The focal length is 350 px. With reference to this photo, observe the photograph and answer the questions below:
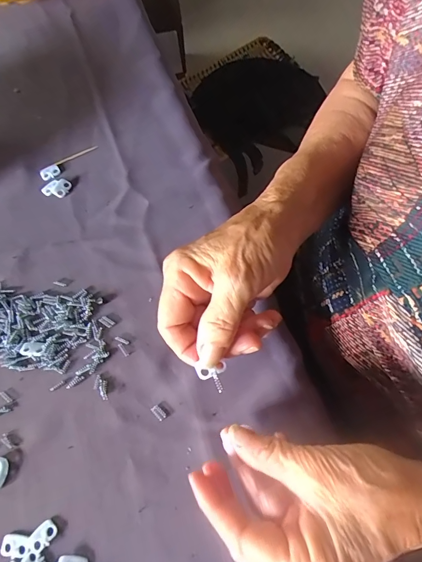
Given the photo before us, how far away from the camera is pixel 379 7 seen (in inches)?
9.45

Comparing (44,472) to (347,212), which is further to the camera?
(347,212)

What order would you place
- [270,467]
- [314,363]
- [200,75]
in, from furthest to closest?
1. [200,75]
2. [314,363]
3. [270,467]

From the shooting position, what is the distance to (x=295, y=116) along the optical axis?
2.409ft

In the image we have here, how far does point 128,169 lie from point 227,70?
0.536m

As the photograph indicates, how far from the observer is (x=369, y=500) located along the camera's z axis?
174mm

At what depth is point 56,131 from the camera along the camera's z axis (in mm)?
369

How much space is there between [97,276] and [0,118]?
223mm

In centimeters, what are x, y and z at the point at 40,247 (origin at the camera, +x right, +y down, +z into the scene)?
(-15.4, -3.0, 31.8)

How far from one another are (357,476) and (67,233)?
0.287 m

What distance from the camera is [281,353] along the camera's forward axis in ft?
0.887

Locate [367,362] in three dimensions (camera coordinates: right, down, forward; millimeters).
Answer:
(121, 63, 273)

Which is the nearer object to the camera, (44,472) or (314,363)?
(44,472)

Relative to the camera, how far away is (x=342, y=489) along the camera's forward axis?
0.591ft

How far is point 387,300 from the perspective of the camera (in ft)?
0.783

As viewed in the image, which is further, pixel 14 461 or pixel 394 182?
pixel 14 461

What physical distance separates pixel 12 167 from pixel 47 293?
0.493 ft

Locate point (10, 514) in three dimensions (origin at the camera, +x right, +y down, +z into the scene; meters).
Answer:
(-0.138, 0.161, 0.243)

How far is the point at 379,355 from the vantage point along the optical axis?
0.864 feet

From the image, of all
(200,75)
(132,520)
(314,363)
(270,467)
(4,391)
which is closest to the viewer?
(270,467)

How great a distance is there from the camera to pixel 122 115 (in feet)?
1.227

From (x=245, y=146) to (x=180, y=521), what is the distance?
0.641 m

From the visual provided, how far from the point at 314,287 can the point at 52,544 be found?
0.916 ft
